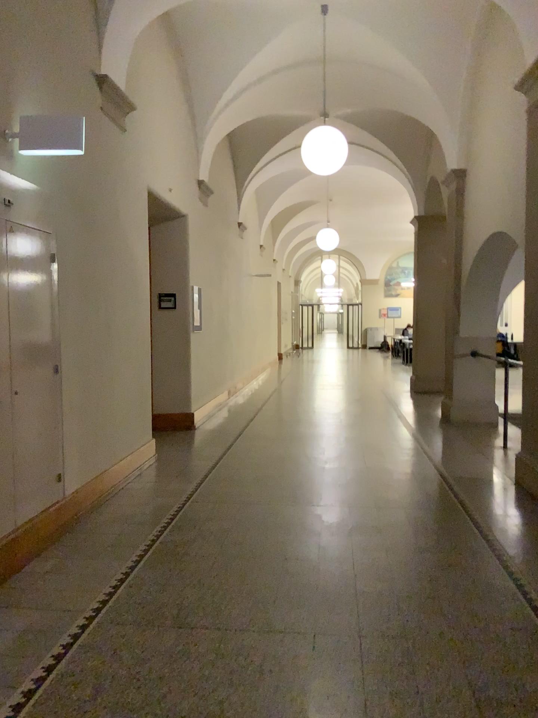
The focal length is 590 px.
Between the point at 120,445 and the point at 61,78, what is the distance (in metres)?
2.80

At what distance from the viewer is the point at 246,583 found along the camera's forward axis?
3094mm

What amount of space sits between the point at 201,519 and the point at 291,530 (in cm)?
64

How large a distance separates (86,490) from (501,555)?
9.20ft

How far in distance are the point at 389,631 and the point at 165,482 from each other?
8.82 feet

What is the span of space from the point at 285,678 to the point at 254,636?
321mm

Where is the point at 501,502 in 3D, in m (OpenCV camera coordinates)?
(1.71, 1.10, 4.35)

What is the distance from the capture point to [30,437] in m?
3.48

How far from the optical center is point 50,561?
11.2ft

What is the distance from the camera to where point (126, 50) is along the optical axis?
192 inches

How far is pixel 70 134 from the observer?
3.32m

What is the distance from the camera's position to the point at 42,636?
102 inches

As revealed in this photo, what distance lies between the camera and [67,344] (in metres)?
4.00

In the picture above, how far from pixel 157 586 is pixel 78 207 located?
266 cm

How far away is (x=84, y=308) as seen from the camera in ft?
14.4

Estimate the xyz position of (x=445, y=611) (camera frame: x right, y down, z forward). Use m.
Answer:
(0.84, 1.22, 2.80)

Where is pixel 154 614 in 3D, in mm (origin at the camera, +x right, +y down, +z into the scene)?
(-531, 1227, 2775)

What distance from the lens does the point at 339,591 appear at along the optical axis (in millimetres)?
2994
